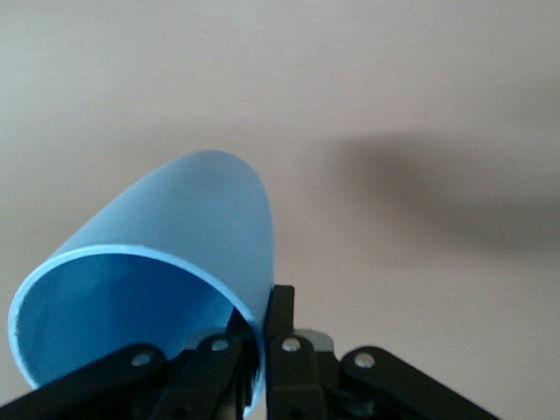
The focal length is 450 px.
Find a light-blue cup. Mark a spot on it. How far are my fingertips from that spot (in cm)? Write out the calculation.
Where the fingertips would meet: at (269, 312), depth ≈ 16.4 cm
Light-blue cup: at (155, 272), depth ≈ 19.3 cm
Ahead = object depth − fingertip depth = 19.3 − 16.4 = 2.9 cm
Right of the fingertips ≈ -5.1 cm
Down from the fingertips ≈ -0.7 cm
Total distance = √(ahead² + right² + down²) = √(2.9² + (-5.1)² + (-0.7)²) = 5.9 cm
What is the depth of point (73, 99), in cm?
40.8
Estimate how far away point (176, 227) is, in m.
0.133
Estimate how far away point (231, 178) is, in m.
0.180
